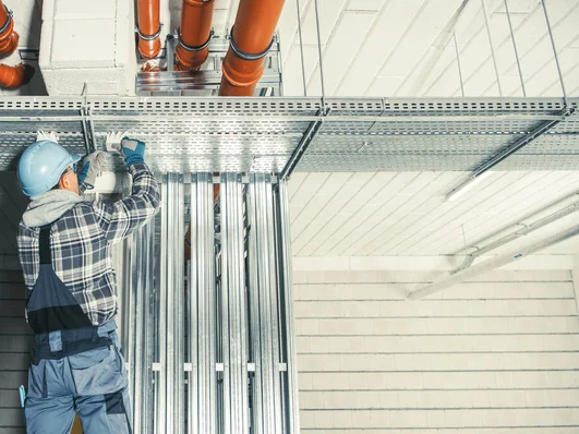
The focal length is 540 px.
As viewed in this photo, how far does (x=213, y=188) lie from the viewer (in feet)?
13.3

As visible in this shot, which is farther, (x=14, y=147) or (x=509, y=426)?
(x=509, y=426)

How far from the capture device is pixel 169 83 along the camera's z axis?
3.61 metres

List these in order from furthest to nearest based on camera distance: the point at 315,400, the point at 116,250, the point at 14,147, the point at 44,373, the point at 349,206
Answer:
the point at 315,400, the point at 349,206, the point at 116,250, the point at 14,147, the point at 44,373

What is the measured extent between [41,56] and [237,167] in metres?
1.45

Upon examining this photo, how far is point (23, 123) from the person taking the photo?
9.87 ft

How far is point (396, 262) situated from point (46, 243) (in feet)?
26.7

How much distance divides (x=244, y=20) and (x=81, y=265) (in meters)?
1.42

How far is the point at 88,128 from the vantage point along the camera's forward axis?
3078 millimetres

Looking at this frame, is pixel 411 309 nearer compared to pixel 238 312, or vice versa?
pixel 238 312

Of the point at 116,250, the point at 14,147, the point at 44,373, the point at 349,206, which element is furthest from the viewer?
the point at 349,206

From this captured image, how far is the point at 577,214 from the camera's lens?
25.7 feet

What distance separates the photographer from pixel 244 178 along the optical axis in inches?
160

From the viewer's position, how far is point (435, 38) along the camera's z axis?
153 inches

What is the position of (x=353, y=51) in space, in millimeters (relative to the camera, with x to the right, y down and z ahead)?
(470, -1207, 3939)

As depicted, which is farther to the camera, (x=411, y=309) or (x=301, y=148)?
(x=411, y=309)

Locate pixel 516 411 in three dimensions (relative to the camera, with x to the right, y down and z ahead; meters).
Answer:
(3.97, 3.41, 9.50)

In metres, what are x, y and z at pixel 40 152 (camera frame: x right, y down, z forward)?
(-1.25, -0.33, 2.68)

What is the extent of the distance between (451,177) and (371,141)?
3268mm

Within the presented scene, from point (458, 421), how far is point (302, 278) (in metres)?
3.66

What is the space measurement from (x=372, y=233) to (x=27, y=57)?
19.9 ft

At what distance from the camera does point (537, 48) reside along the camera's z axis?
4.02 m

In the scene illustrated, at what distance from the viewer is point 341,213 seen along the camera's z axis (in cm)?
756
